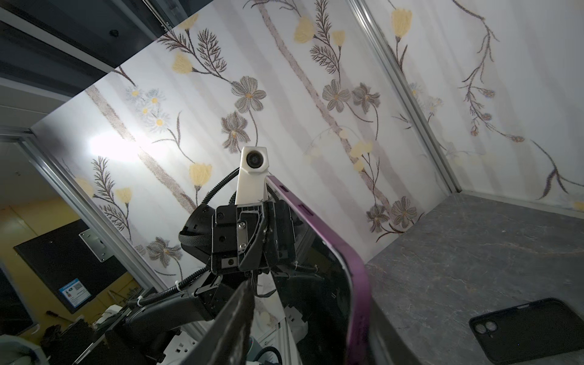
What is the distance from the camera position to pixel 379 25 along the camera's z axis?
66.4cm

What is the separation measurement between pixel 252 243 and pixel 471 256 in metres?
0.599

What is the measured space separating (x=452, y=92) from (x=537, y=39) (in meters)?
0.202

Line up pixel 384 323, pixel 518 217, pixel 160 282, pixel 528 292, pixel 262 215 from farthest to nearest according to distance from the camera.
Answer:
pixel 160 282
pixel 518 217
pixel 528 292
pixel 262 215
pixel 384 323

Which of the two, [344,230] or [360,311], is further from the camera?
[344,230]

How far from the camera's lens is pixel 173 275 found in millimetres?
691

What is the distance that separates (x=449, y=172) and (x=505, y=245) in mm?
318

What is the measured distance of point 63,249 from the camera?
63.8 cm

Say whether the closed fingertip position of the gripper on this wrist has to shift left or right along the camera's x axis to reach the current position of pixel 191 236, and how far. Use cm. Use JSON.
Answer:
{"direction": "left", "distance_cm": 15.1}

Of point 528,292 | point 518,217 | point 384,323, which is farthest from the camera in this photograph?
point 518,217

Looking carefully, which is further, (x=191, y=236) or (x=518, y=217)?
(x=518, y=217)

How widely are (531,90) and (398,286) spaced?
533 mm

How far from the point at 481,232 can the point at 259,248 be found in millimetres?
649

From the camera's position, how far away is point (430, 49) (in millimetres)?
573

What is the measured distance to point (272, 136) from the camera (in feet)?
2.278

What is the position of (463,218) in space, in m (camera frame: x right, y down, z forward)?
(0.504, 0.126, 0.638)

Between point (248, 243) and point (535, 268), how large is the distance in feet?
1.929

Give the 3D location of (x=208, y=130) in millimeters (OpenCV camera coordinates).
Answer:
(-294, -134, 663)

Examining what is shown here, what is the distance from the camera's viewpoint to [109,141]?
62.2 centimetres

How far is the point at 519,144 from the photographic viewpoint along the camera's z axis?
20.36 inches

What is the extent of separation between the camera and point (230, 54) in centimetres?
64.8

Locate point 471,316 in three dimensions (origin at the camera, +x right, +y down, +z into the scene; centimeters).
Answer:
(35.4, 27.4, 42.5)

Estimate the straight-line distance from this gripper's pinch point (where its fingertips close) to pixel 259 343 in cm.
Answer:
81.7

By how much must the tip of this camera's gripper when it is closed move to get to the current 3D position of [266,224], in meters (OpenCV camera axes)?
(-0.028, -0.008, 0.093)

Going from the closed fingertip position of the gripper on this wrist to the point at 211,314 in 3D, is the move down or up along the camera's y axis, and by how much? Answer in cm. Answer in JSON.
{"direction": "down", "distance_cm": 14.5}

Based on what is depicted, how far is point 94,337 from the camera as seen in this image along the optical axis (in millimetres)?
329

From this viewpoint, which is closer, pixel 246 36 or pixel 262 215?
pixel 262 215
